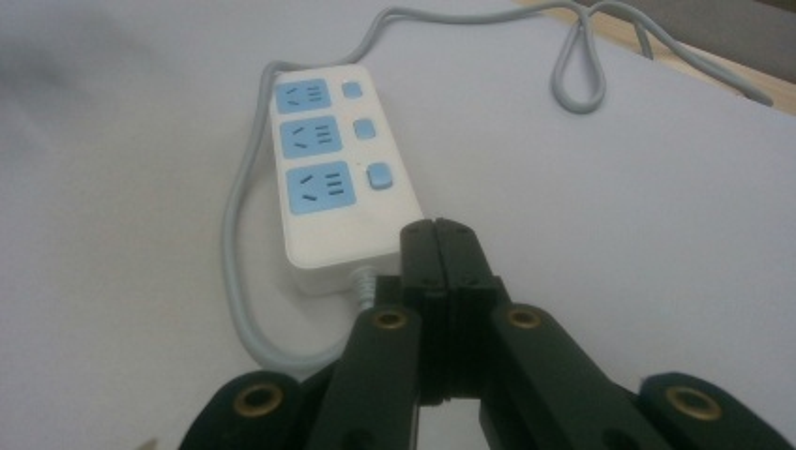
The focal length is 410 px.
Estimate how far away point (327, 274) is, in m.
0.193
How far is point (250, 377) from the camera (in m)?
0.061
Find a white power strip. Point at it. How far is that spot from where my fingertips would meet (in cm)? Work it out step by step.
Where the fingertips would meet: at (429, 256), depth ~ 11.2 cm
White power strip: at (346, 192), depth ~ 21.4 cm
Forward = object depth - fingertip depth = 21.4 - 11.2 = 10.2 cm
Right of the fingertips ~ -3.5 cm
Down from the fingertips ~ -2.6 cm
Straight-line distance = sqrt(forward**2 + right**2 + down**2) = sqrt(10.2**2 + (-3.5)**2 + (-2.6)**2) = 11.1 cm
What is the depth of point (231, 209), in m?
0.238
